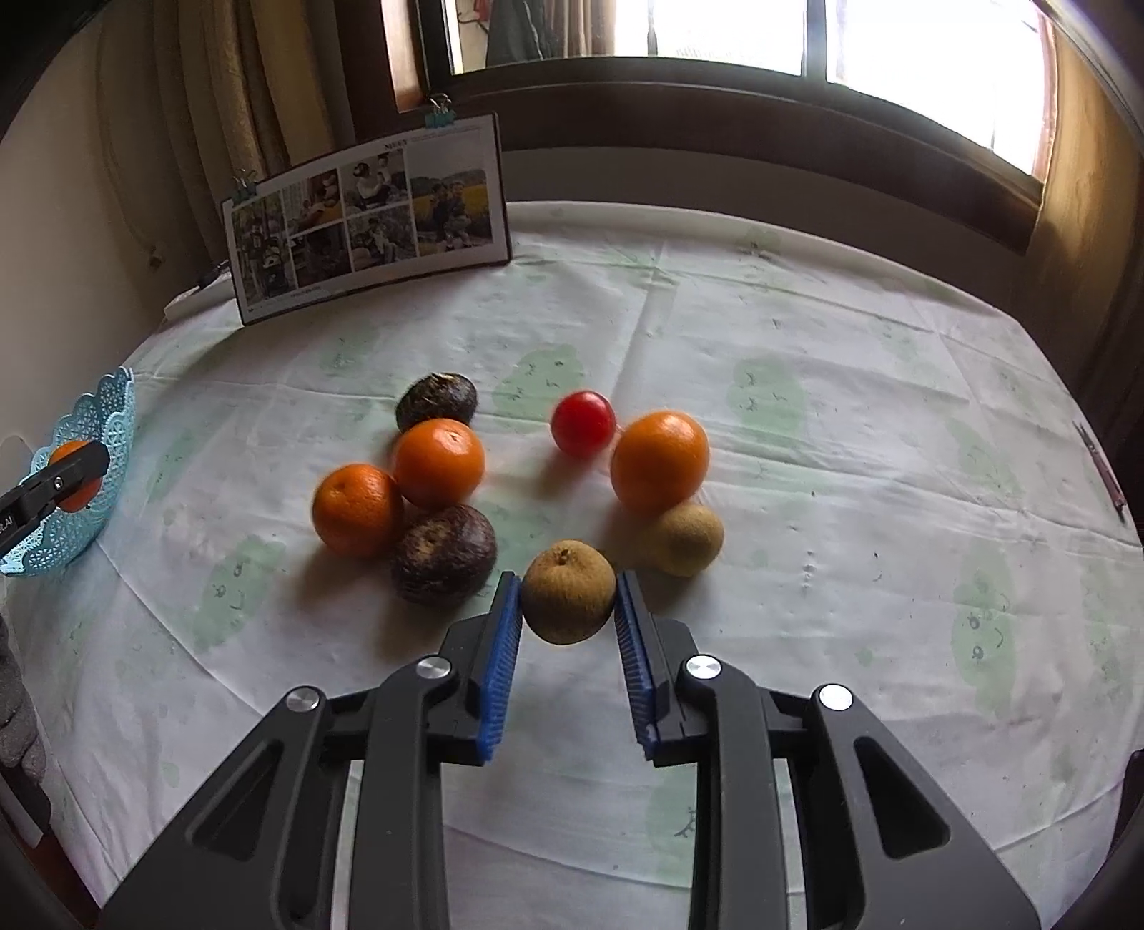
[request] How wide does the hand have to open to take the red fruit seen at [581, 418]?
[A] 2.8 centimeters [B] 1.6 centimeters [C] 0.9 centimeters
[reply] A
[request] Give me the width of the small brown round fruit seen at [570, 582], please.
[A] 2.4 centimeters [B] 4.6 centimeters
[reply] A
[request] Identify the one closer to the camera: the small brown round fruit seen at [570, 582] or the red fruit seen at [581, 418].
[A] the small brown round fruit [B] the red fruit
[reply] A
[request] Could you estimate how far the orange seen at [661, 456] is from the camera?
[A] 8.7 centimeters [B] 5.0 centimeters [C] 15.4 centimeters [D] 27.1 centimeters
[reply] C
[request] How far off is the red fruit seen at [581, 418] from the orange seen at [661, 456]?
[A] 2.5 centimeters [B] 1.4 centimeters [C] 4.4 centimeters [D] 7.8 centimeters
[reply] C
